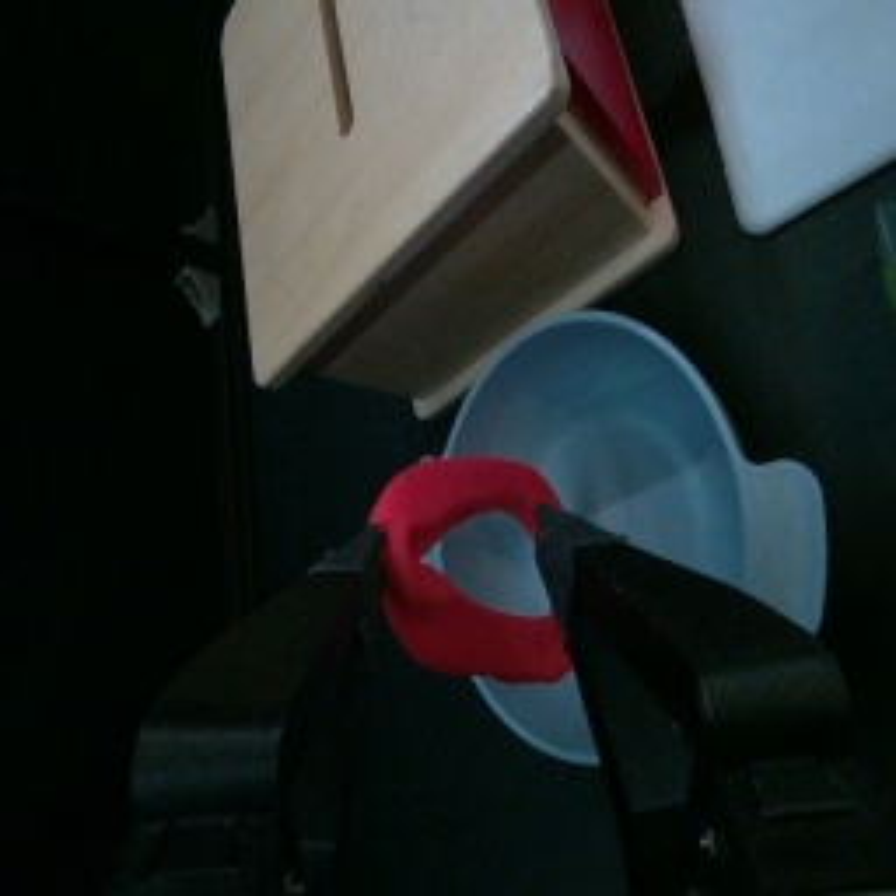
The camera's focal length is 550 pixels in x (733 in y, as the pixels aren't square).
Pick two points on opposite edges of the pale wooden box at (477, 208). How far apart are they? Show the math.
Actual size ≈ 19.0 cm
Edge pixels: (239, 208), (670, 208)
Size in pixels = 670 - 239 = 431 px
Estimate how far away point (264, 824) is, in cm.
6.9
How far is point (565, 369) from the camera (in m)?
0.228
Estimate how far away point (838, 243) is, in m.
0.195
